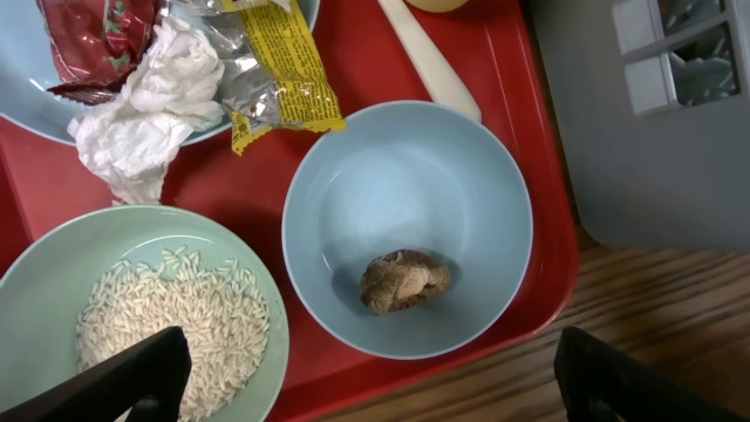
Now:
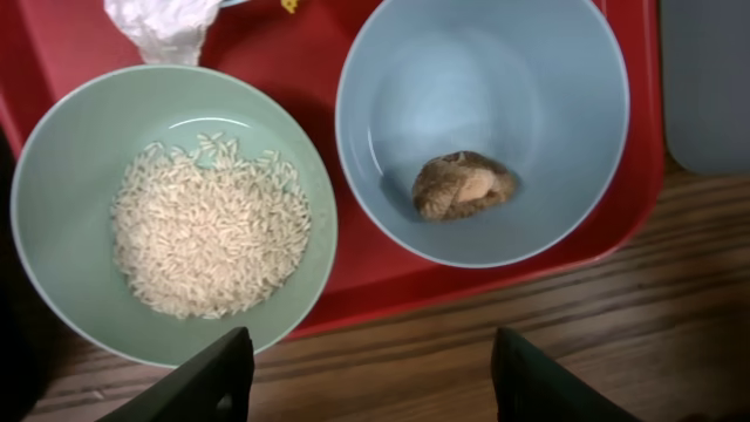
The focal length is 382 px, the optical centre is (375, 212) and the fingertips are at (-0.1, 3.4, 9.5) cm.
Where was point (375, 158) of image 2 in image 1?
[325, 260]
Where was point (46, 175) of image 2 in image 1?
[16, 306]
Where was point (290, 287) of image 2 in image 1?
[252, 388]
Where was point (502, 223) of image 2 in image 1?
[443, 310]
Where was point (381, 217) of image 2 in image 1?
[328, 319]
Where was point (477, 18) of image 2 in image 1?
[404, 136]
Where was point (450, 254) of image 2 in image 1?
[394, 347]
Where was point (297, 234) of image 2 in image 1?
[257, 335]
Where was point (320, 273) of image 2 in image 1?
[279, 370]
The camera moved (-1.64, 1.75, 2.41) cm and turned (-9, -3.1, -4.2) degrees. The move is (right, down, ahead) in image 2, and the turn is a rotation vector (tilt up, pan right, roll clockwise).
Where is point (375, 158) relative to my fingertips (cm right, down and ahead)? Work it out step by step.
In image 1: (325, 260)
Lens distortion: small
Corrected for the turn = (325, 260) rotated by (9, 3.1, 4.2) degrees = (345, 197)
Disparity in y = 197 - 158 = 39 px
Pixels from centre = 197 - 212 = -15 px
Depth = (focal length · move down - pixels from centre · move ahead) / disparity = (382 · 1.75 - (-15) · 2.41) / 39 = (668.5 - (-36.15)) / 39 = 704.65 / 39 = 18.1 cm
Right of the camera = (x - centre x) · depth / focal length = (375 - 375) · 18.1 / 382 = 0.0 cm
Down from the camera = (y - centre y) · depth / focal length = (158 - 212) · 18.1 / 382 = -2.6 cm
From the fingertips = (right, down, depth) - fingertips = (0.0, -2.6, 18.1) - (-0.1, 3.4, 9.5) = (0.1, -6.0, 8.6) cm
Between the fingers? no
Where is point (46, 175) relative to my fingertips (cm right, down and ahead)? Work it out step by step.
In image 1: (16, 306)
Lens distortion: small
Corrected for the turn = (16, 306) rotated by (9, 3.1, 4.2) degrees = (56, 218)
Disparity in y = 218 - 175 = 43 px
Pixels from centre = 218 - 212 = 6 px
Depth = (focal length · move down - pixels from centre · move ahead) / disparity = (382 · 1.75 - 6 · 2.41) / 43 = (668.5 - 14.46) / 43 = 654.04 / 43 = 15.2 cm
Right of the camera ≈ -13.3 cm
Down from the camera ≈ -1.5 cm
From the fingertips = (right, down, depth) - fingertips = (-13.3, -1.5, 15.2) - (-0.1, 3.4, 9.5) = (-13.2, -4.9, 5.7) cm
Between the fingers? no
